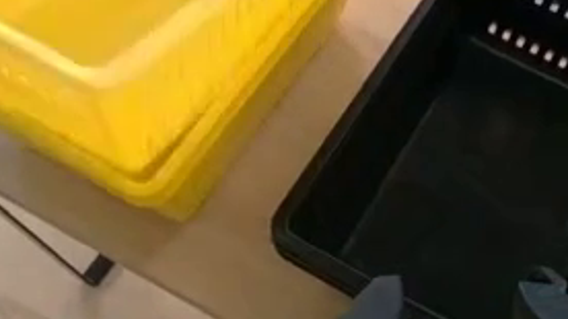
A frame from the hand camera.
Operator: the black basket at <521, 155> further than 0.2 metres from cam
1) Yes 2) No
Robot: 1
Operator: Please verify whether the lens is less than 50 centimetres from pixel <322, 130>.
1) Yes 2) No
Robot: 1
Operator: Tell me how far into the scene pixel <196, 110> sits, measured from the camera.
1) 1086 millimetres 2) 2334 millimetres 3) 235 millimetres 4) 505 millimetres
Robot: 3
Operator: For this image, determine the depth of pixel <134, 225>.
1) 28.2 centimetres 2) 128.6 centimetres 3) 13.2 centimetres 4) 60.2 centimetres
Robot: 1
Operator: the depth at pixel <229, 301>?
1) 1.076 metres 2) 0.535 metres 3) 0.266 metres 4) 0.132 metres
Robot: 3
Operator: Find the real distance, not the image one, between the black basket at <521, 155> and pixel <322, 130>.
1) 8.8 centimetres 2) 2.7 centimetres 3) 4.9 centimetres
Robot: 1
